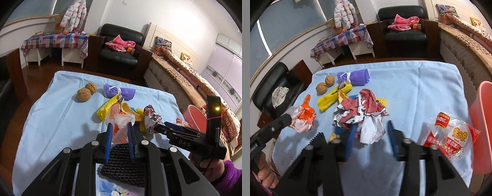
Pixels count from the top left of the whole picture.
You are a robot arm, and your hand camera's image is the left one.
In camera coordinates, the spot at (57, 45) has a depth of 36.8 inches.
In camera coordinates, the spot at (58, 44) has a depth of 36.1 inches.
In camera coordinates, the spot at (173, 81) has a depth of 31.9 inches.
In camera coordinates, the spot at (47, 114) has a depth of 6.8 inches.
